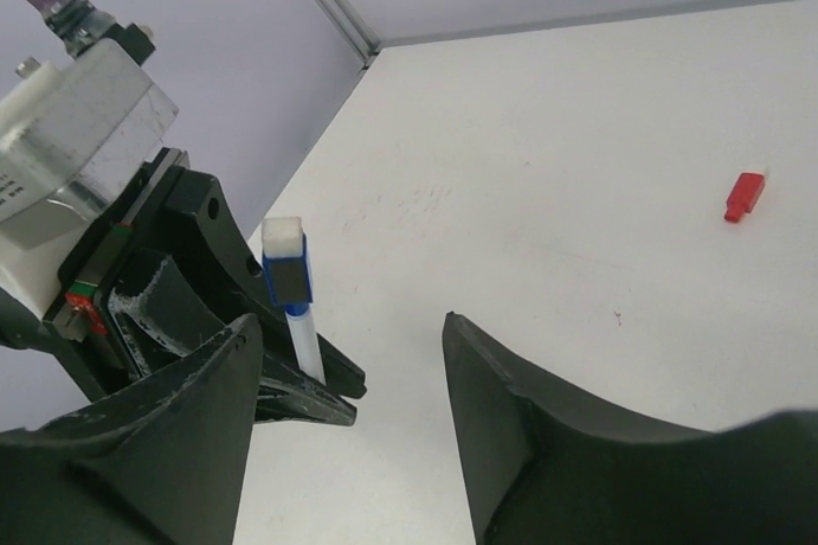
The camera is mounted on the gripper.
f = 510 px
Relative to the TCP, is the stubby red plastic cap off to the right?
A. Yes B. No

A

